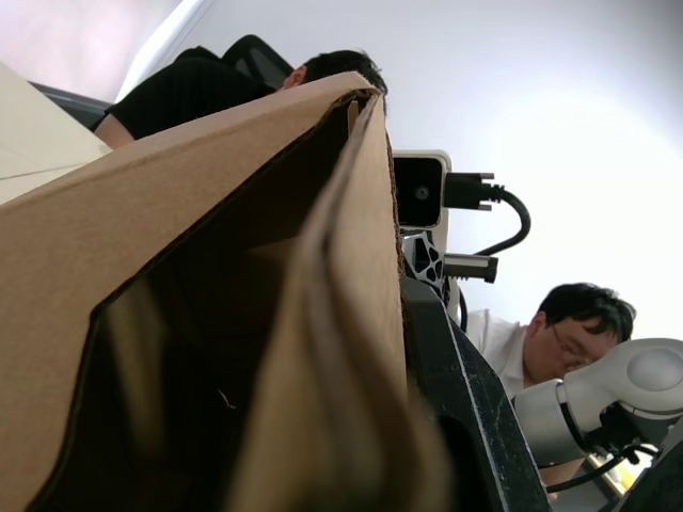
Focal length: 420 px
Input: What's the z-distance of the cardboard wall located at (319, 351) from the camera (centimetres)? Leave out the unit.
Output: 5.4
Input: Could you check if the person located at (572, 331) is closer to the camera than 140 cm? Return a boolean.
Output: True
Input: If I drew a straight line from the cardboard wall located at (319, 351) to the person located at (572, 331), how long would it be (centimetres)? Leave out the unit.
Output: 102.5
Input: Which is farther from the spot the photo was taken from, the spot at (534, 431) or the spot at (494, 419)?
Output: spot at (534, 431)
Input: The spot at (404, 169) is how far from the camera (centimetres)? Leave out the unit.
Output: 23.2
Input: Where along the depth axis is the spot at (514, 425), counting from the camera (centimetres)? Leave out the unit.
Output: 6.3
